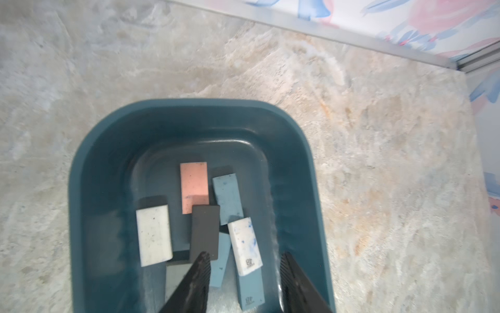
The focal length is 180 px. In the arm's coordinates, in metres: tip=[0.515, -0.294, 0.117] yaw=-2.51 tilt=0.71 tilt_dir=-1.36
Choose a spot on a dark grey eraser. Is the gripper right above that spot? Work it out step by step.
Dark grey eraser: at (204, 233)
Spot straight below the gripper: (221, 231)
Gap right in the picture ≈ -0.015 m
Gap up in the picture ≈ 0.000 m
Picture right, in the arm's axes = (cos(yaw), sin(yaw)) = (cos(-2.51), sin(-2.51)) = (-0.807, -0.590)
Picture up, in the arm's axes = (-sin(yaw), cos(yaw)) = (0.590, -0.807)
Move = gap right × picture right + gap up × picture up = -0.015 × (-0.807, -0.590) + 0.000 × (0.590, -0.807) = (0.012, 0.009) m
New position = tip + move = (0.515, -0.294) + (0.012, 0.009) = (0.527, -0.285) m
Length of the move = √(0.012² + 0.009²) = 0.015 m
Lined up (within 0.02 m)? 0.015 < 0.02, so yes
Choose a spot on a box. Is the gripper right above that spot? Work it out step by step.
Box: at (81, 190)
Spot straight below the gripper: (221, 231)
Gap right in the picture ≈ -0.088 m
Gap up in the picture ≈ 0.036 m
Picture right, in the arm's axes = (cos(yaw), sin(yaw)) = (cos(-2.51), sin(-2.51)) = (-0.807, -0.590)
Picture up, in the arm's axes = (-sin(yaw), cos(yaw)) = (0.590, -0.807)
Move = gap right × picture right + gap up × picture up = -0.088 × (-0.807, -0.590) + 0.036 × (0.590, -0.807) = (0.092, 0.023) m
New position = tip + move = (0.515, -0.294) + (0.092, 0.023) = (0.607, -0.271) m
Length of the move = √(0.092² + 0.023²) = 0.095 m
Lined up (within 0.02 m)? 0.095 ≥ 0.02, so no
